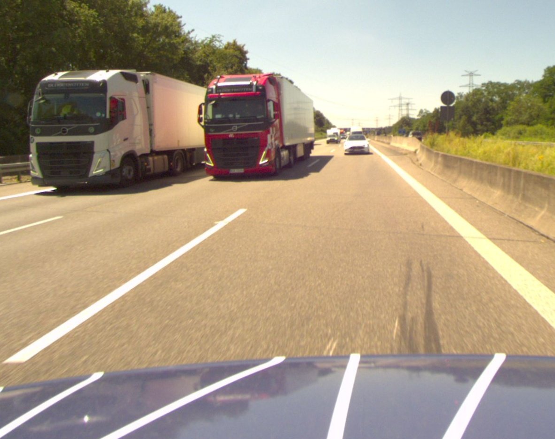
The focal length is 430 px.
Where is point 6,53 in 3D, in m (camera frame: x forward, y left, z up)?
(26.11, 15.01, 9.54)

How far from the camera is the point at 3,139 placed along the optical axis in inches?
958

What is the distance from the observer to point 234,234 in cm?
766

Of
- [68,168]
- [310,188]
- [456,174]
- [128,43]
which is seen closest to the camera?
[456,174]

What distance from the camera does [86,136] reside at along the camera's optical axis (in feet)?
45.3

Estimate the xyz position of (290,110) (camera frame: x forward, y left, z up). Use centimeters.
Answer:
(1919, -65, 491)

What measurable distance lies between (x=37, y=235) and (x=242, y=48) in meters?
61.9

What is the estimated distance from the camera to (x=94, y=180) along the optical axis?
46.1ft

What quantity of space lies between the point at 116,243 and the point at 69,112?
9.34 meters

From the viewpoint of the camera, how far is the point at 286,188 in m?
13.4

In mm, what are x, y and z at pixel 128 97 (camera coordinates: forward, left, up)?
(14688, 4772, 4061)

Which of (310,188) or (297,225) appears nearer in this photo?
(297,225)

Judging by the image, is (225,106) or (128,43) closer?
(225,106)

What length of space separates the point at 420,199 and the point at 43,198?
1123 cm

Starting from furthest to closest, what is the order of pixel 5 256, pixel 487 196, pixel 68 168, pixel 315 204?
pixel 68 168 → pixel 315 204 → pixel 487 196 → pixel 5 256

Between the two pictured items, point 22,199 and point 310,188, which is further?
point 22,199

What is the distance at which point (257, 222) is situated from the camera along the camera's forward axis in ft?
27.7

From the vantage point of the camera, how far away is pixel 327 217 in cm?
841

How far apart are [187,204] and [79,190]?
6.44 meters

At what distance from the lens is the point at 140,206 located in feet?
38.0

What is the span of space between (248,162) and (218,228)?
25.1 feet

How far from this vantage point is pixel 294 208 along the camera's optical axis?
975cm

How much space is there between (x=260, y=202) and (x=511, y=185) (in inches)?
233
